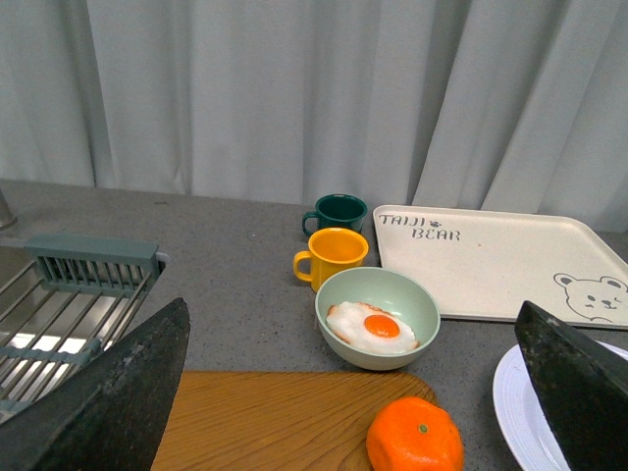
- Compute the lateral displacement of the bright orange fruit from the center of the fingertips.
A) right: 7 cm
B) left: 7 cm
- A)
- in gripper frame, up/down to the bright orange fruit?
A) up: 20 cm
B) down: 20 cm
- B)
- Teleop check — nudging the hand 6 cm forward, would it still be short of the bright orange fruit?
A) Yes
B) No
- A)
